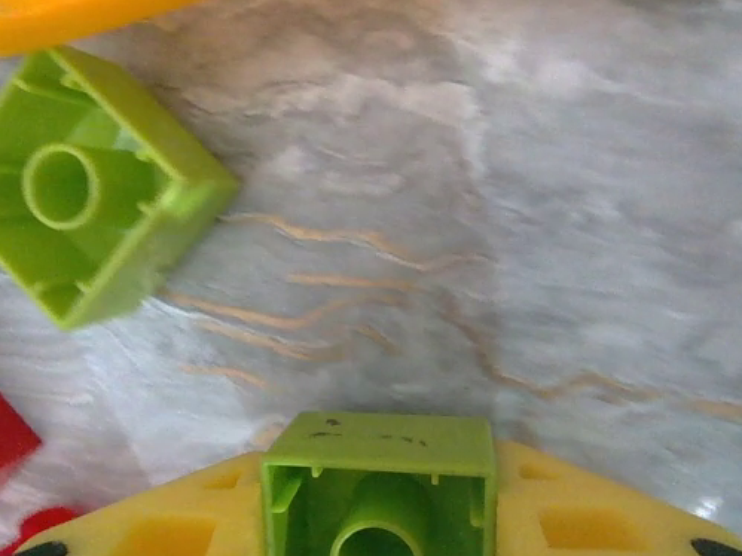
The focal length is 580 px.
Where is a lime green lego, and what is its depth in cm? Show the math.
Pixel: (79, 183)
Edges: (2, 265), (158, 104)
Size in the image = sqrt((158 - 2)^2 + (265 - 104)^2) = 224 px
Physical size ≈ 3.5 cm
Distance = focal length * physical size / size in the image = 580 * 3.5 / 224 = 9.1 cm
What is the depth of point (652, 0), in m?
0.09
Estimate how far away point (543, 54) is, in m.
0.09
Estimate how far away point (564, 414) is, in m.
0.10
